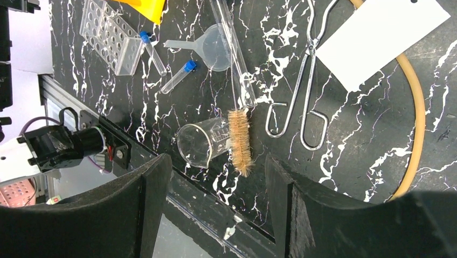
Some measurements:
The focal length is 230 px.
Reading this photo right to left, which comes first, the white card at (389, 23) or the blue cap at (191, 64)?
the white card
With the camera's leftward direction counted as positive, is the sideways correction the gripper needs to line up with the blue cap at (191, 64) positive or negative?
positive
Should the photographer's focus distance for the white card at (389, 23) be set farther or nearer compared with that for the blue cap at (191, 64)?
nearer
